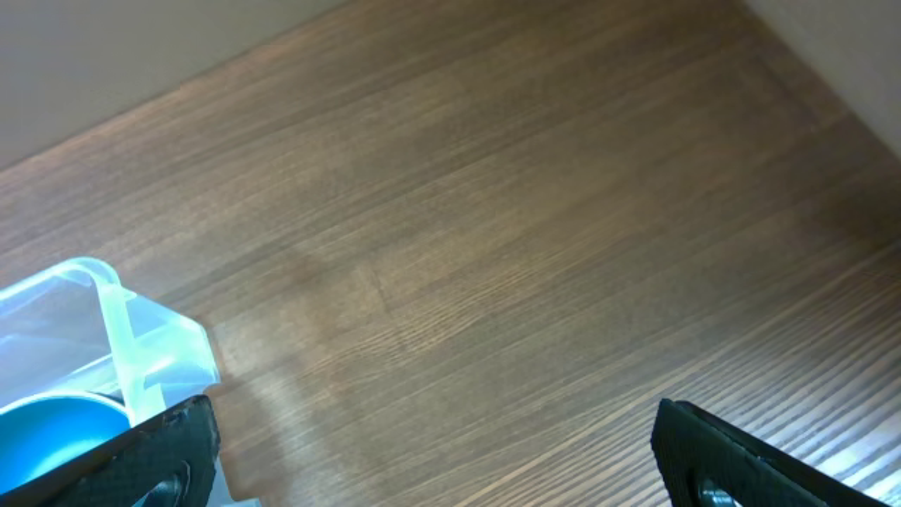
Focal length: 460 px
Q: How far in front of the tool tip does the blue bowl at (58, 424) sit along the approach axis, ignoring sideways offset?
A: 0.192 metres
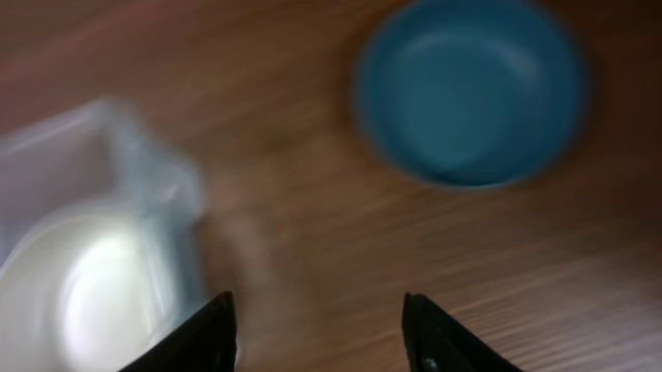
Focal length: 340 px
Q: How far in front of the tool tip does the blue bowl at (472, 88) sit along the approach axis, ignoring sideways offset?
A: 0.299 metres
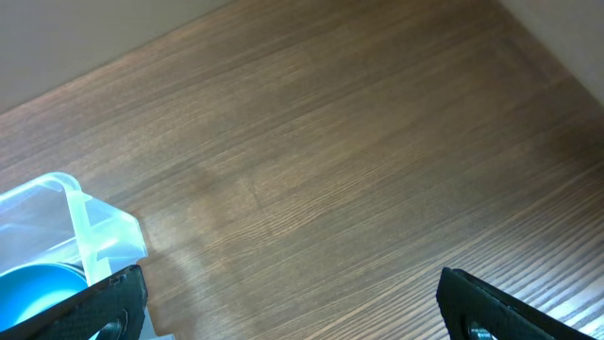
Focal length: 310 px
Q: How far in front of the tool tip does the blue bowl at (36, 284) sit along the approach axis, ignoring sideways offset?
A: 0.188 metres
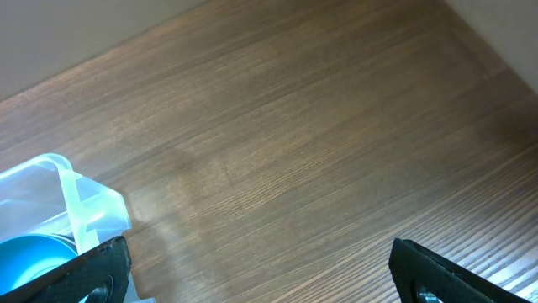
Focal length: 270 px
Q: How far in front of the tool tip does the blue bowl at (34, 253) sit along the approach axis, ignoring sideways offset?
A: 0.189 metres
